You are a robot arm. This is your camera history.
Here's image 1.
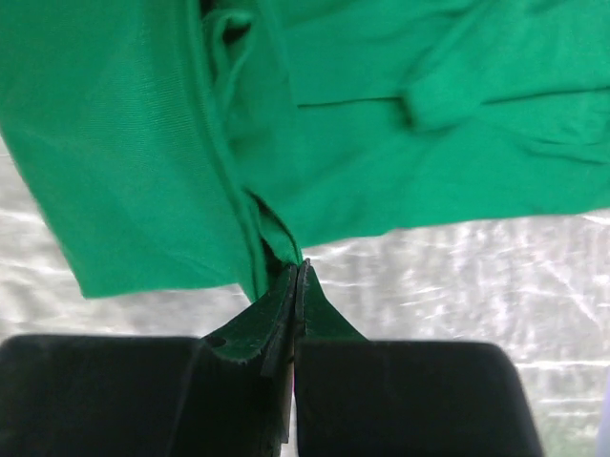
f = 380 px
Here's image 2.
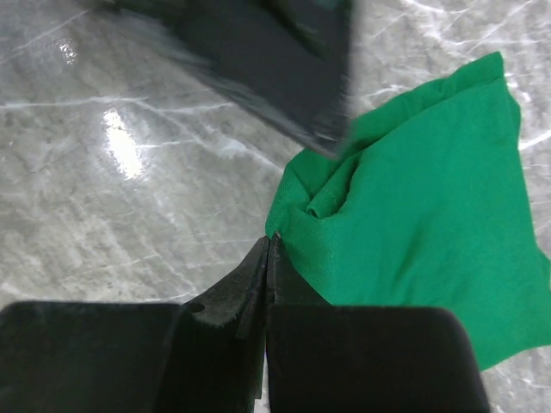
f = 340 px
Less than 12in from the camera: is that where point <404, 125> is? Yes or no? Yes.
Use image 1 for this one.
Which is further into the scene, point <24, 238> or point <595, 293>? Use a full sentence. Between point <24, 238> and point <595, 293>, the object deeper in the scene is point <595, 293>.
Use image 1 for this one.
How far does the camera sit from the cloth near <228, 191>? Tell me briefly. The scene depth at the cloth near <228, 191> is 8.1in.
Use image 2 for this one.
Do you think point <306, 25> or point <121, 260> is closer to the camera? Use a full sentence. In the comparison between point <306, 25> and point <121, 260>, the closer to the camera is point <306, 25>.
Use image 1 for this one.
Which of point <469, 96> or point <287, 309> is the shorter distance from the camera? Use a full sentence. Of point <469, 96> and point <287, 309>, the shallower in depth is point <287, 309>.
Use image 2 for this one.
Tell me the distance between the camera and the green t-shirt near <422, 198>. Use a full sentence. The estimated depth of the green t-shirt near <422, 198> from the camera is 8.8in.
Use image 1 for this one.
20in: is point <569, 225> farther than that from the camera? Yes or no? No.
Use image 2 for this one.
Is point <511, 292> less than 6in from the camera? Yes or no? No.
